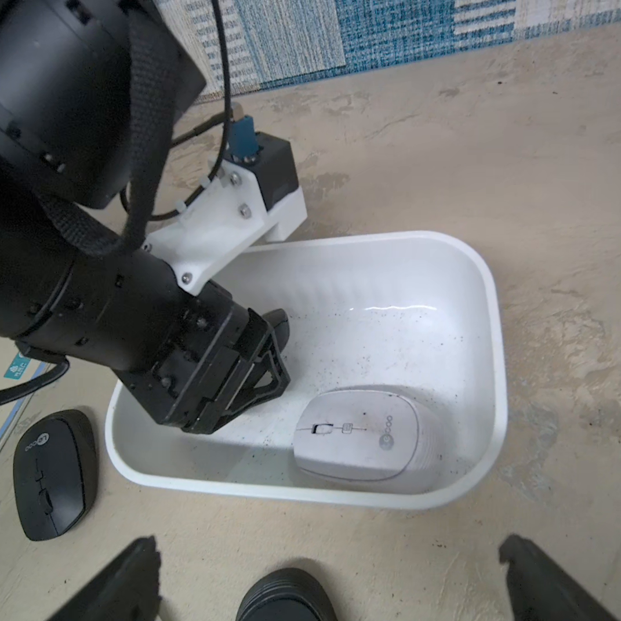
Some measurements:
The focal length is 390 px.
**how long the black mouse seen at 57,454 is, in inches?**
about 3 inches

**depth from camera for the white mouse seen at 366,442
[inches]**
about 9 inches

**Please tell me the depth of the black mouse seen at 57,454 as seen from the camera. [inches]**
about 12 inches

